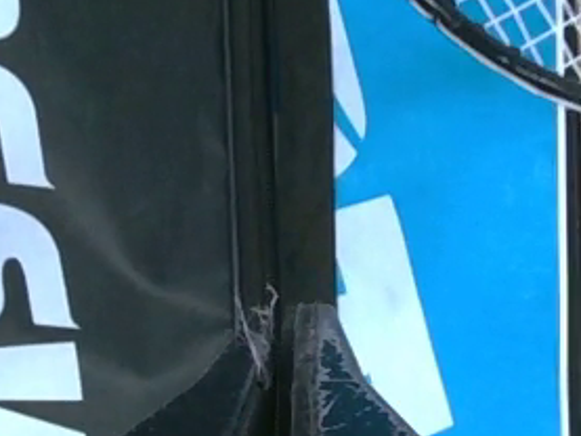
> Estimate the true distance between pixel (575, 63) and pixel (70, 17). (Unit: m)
0.183 m
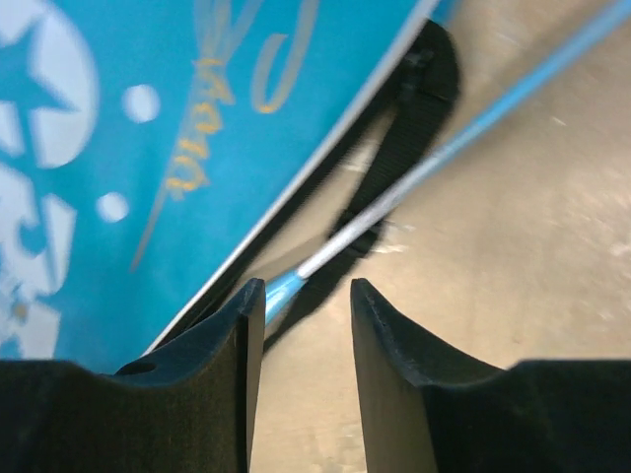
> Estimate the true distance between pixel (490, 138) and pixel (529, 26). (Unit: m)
0.042 m
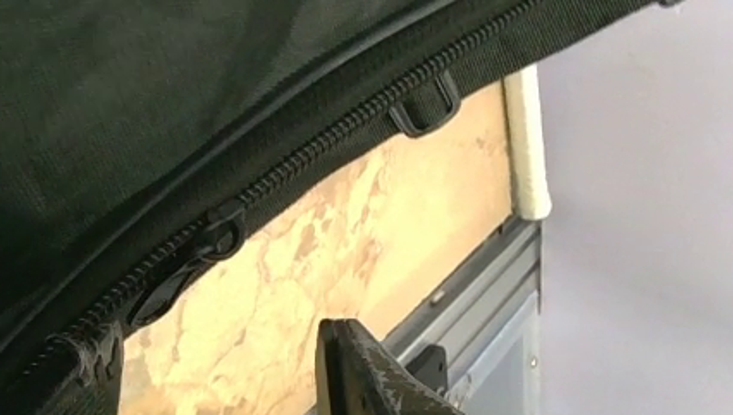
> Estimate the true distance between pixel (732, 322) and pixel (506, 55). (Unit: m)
0.522 m
